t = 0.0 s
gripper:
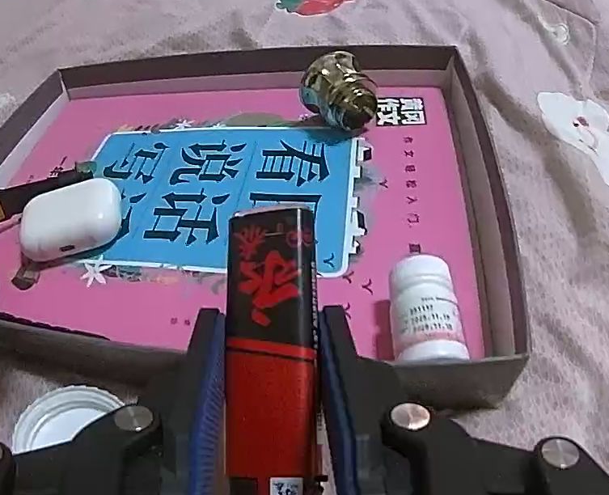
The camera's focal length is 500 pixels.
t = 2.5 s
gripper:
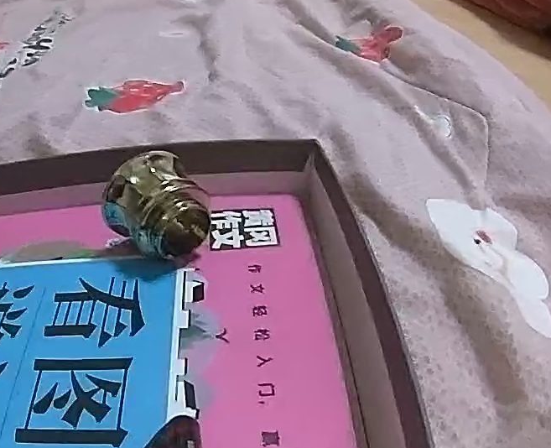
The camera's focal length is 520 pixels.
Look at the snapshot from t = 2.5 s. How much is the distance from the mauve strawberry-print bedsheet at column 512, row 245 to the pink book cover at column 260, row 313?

The distance is about 15.5 cm.

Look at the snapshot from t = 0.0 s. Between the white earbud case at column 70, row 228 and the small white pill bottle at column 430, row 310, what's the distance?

My estimate is 17.7 cm.

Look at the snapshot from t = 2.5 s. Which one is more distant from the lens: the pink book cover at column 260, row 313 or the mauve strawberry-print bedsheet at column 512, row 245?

The mauve strawberry-print bedsheet, I'd say.

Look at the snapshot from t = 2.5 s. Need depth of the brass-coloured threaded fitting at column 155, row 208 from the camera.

Estimated at 20.4 cm.

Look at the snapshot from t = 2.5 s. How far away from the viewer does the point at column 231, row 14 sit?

Depth: 51.1 cm.

